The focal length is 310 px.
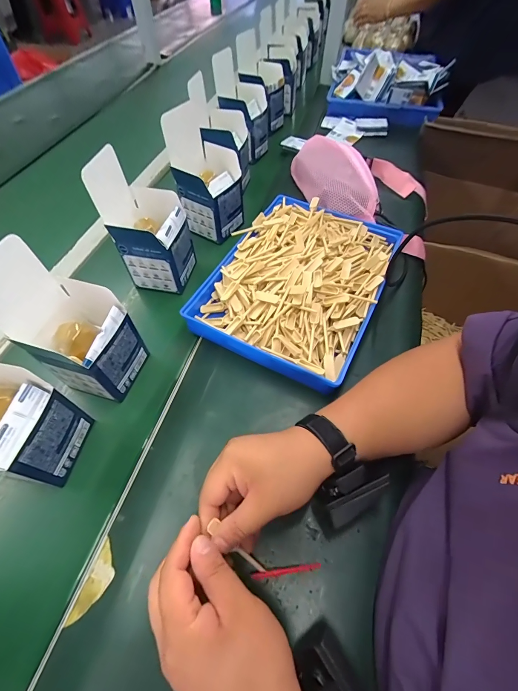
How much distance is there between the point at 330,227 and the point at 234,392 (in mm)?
329

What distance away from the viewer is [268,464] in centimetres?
27.6

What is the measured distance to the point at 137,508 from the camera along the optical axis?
1.087 ft

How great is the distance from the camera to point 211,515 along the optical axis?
0.889ft

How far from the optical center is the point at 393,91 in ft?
2.55

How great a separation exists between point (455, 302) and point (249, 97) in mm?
777

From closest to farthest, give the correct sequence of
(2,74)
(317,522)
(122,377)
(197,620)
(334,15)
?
(197,620) < (317,522) < (122,377) < (334,15) < (2,74)

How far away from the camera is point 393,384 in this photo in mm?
350

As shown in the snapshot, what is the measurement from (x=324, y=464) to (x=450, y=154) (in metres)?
0.90

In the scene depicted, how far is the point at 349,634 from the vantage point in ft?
0.91

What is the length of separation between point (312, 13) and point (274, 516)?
1297 mm

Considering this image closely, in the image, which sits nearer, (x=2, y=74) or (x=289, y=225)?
(x=289, y=225)

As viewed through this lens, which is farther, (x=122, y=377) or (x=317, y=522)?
(x=122, y=377)

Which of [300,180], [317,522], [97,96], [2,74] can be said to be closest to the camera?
[317,522]

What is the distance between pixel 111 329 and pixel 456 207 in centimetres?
112.9

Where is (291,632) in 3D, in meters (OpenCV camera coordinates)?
(0.028, 0.254, 0.275)

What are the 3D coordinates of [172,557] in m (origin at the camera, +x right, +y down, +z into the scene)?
(-0.068, 0.166, 0.243)

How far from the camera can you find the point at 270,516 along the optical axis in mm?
267

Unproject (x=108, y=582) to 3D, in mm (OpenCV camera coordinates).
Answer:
(-145, 229, 301)

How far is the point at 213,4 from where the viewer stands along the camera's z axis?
1.31m

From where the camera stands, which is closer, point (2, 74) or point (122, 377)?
point (122, 377)

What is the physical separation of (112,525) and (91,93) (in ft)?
4.25

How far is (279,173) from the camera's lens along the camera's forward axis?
681mm
